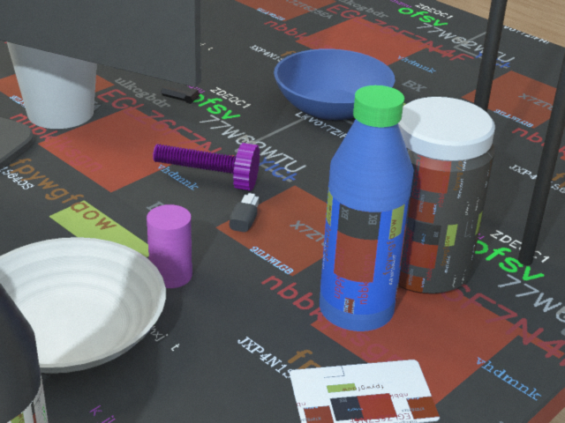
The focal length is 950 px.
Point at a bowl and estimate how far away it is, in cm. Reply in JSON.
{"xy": [83, 299], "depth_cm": 66.4}
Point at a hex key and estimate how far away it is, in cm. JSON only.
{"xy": [180, 94], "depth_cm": 91.4}
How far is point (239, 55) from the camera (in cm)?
100.7
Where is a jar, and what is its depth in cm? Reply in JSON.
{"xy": [444, 191], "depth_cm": 63.2}
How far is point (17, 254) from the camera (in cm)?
66.5
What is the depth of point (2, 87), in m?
0.926
